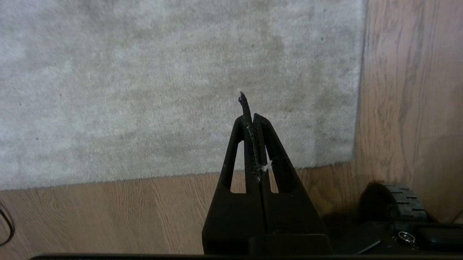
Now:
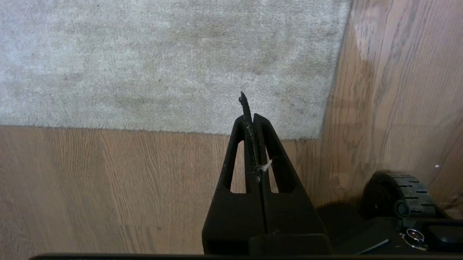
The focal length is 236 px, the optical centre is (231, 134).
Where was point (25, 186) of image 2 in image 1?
[85, 237]
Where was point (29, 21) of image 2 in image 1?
[92, 95]
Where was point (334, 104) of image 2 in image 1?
[362, 128]
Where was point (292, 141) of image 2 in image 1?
[328, 166]
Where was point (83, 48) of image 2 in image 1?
[135, 111]
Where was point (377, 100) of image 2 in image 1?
[401, 119]
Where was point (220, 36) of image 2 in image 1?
[253, 85]
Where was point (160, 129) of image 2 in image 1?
[206, 171]
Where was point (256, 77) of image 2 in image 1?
[288, 114]
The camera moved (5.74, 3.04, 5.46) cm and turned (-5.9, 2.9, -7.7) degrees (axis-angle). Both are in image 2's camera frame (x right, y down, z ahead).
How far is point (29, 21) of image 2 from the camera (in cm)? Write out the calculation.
Match in image 1: (92, 95)
Lens distortion: small
Corrected for the turn = (92, 95) rotated by (5.9, -2.9, 7.7) degrees = (80, 47)
Disparity in x = 80 - 29 = 51 px
Pixels from centre = 80 - 231 = -151 px
Depth = (focal length × move right - pixels from centre × move ahead) / disparity = (236 × 5.74 - (-151) × 5.46) / 51 = (1354.64 - (-824.46)) / 51 = 2179.1 / 51 = 42.7 cm
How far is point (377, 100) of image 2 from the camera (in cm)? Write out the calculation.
Match in image 1: (401, 119)
Lens distortion: small
Corrected for the turn = (401, 119) rotated by (5.9, -2.9, 7.7) degrees = (387, 117)
Disparity in y = 117 - 100 = 17 px
Pixels from centre = 117 - 134 = -17 px
Depth = (focal length × move down - pixels from centre × move ahead) / disparity = (236 × 3.04 - (-17) × 5.46) / 17 = (717.44 - (-92.82)) / 17 = 810.26 / 17 = 47.7 cm
